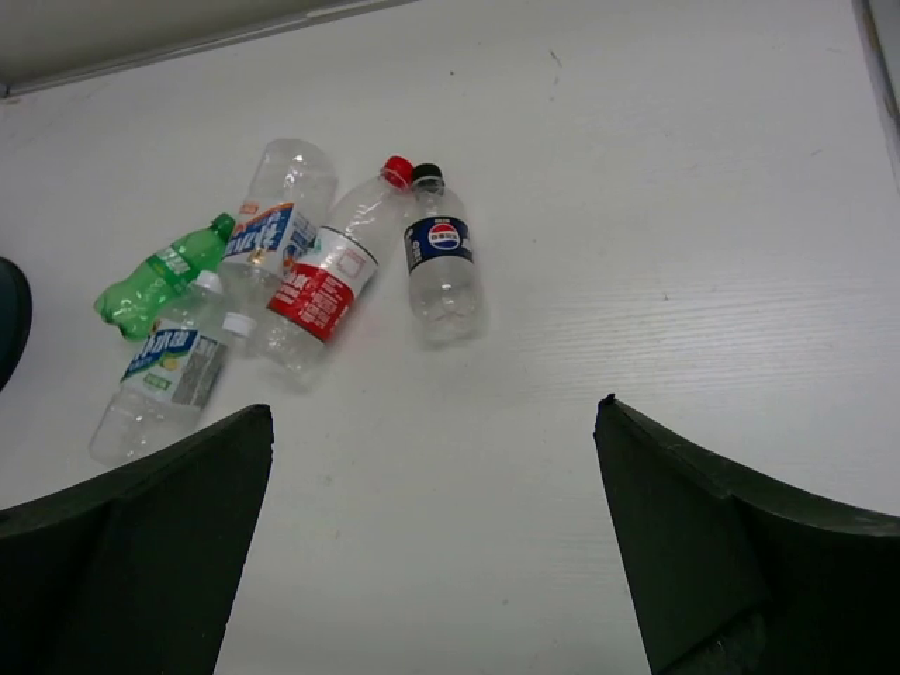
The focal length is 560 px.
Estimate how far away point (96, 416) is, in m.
0.569
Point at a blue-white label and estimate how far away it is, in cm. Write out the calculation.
Location: (432, 238)
Opposite edges: (405, 246), (469, 236)
Size in pixels = sqrt((469 - 405)**2 + (246 - 236)**2) = 65 px
True size ~ 5.4 cm
Depth = focal length * true size / size in pixels = 560 * 5.4 / 65 = 46.5 cm
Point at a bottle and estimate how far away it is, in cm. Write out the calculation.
Location: (130, 305)
Opposite edges: (115, 324), (226, 214)
Size in pixels = sqrt((226 - 115)**2 + (324 - 214)**2) = 156 px
True size ~ 15.2 cm
Depth = focal length * true size / size in pixels = 560 * 15.2 / 156 = 54.6 cm
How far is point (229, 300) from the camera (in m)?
0.514
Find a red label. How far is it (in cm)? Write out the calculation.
Location: (314, 298)
Opposite edges: (284, 281), (341, 317)
Size in pixels = sqrt((341 - 284)**2 + (317 - 281)**2) = 67 px
True size ~ 5.7 cm
Depth = focal length * true size / size in pixels = 560 * 5.7 / 67 = 47.6 cm
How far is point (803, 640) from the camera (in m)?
0.064
